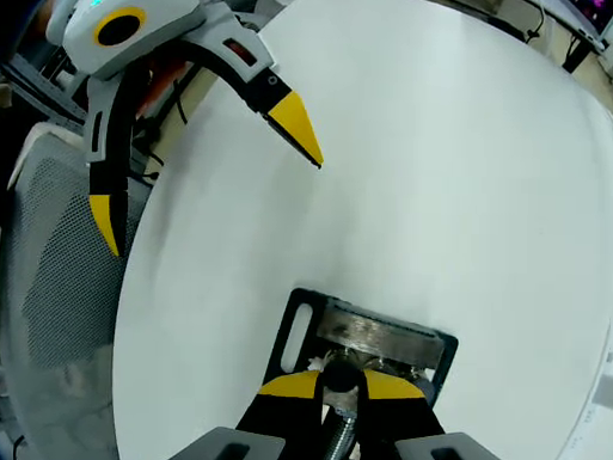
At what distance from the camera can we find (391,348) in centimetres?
12.8

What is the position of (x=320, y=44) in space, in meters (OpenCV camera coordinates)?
(0.010, -0.224, 0.246)

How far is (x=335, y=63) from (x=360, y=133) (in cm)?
10.3

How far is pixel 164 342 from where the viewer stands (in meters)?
0.192

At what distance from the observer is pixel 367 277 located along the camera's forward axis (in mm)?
180

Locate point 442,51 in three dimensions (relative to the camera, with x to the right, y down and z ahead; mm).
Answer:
(159, -230, 225)

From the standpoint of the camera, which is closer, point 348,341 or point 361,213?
point 348,341

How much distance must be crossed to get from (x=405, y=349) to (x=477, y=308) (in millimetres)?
85

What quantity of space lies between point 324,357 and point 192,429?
170mm

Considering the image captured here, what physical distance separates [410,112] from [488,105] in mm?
101

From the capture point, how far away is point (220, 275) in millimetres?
197

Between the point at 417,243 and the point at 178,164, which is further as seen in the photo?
the point at 178,164

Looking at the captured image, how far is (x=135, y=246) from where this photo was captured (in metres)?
0.219

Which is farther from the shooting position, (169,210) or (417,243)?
(169,210)

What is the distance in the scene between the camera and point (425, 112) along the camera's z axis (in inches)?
8.08

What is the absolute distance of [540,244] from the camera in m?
0.161

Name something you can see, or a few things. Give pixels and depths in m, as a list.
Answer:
- small dark round rubber stopper (342, 373): 0.109 m
- vise (360, 336): 0.133 m

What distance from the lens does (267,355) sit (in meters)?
0.177
